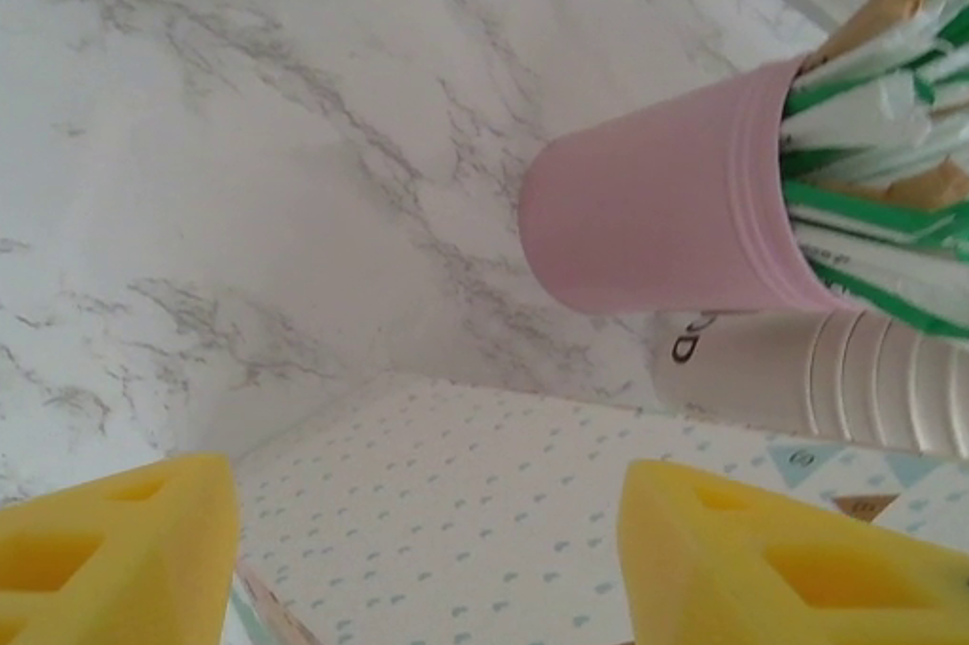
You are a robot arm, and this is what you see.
| depth to the stacked cups located at (x=852, y=383) | 32.7 cm |
| the stacked cups located at (x=852, y=383) offset from gripper (L/R) | 18.8 cm right |
